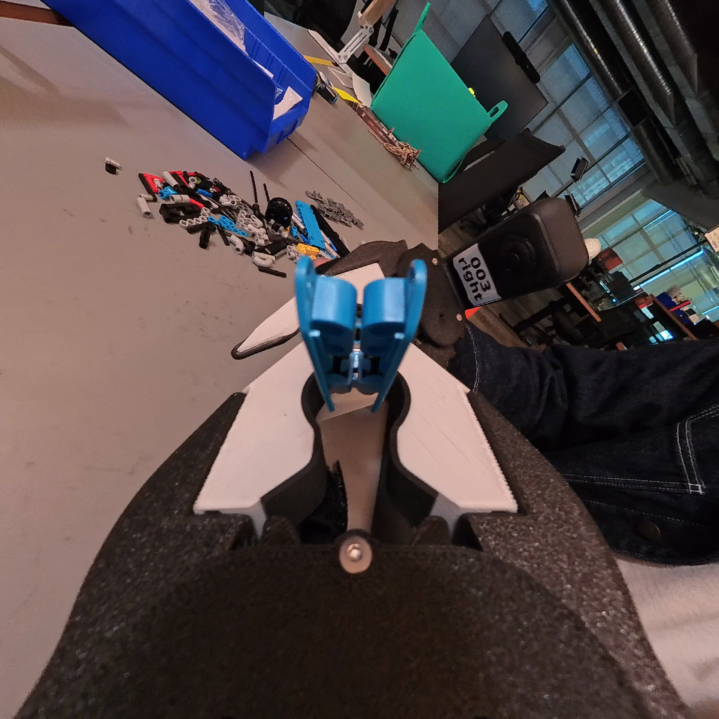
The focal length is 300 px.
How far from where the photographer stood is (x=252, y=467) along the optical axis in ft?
0.23

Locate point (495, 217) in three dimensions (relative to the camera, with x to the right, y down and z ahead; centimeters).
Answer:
(183.9, -191.0, 406.4)

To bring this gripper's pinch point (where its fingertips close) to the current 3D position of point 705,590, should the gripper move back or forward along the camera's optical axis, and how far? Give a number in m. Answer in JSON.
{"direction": "forward", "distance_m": 0.087}

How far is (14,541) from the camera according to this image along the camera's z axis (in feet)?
0.43

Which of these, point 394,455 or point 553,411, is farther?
point 553,411

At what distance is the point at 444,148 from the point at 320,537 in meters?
1.36

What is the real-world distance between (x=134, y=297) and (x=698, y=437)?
49.0 centimetres

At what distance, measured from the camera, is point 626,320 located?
11.123 ft

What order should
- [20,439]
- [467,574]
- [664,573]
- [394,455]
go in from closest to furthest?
[467,574] → [394,455] → [20,439] → [664,573]

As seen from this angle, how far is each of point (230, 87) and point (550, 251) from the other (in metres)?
0.40

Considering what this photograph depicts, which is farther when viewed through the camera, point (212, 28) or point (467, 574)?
point (212, 28)

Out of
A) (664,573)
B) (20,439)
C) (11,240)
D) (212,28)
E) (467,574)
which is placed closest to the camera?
(467,574)

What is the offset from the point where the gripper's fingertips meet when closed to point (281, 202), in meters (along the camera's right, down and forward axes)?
(-0.093, -0.172, 0.205)

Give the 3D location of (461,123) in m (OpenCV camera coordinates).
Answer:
(0.366, -0.851, 1.087)

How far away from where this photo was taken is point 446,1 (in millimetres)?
4489

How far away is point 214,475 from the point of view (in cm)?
6.9

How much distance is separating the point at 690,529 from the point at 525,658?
1.175 feet

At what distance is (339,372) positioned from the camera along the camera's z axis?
8.1 centimetres

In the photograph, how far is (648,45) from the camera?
349.3 cm

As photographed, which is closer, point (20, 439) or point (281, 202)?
point (20, 439)

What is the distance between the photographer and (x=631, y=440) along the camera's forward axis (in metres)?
0.32

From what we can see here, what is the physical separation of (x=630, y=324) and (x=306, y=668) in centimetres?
450.9

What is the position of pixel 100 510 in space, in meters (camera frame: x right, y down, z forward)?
(-0.132, 0.077, 0.154)

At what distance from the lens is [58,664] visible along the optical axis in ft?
0.15

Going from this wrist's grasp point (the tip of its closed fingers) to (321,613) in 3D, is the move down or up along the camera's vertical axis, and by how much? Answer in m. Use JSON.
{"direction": "down", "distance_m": 0.052}

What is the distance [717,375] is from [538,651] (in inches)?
16.22

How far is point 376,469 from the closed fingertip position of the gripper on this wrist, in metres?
0.17
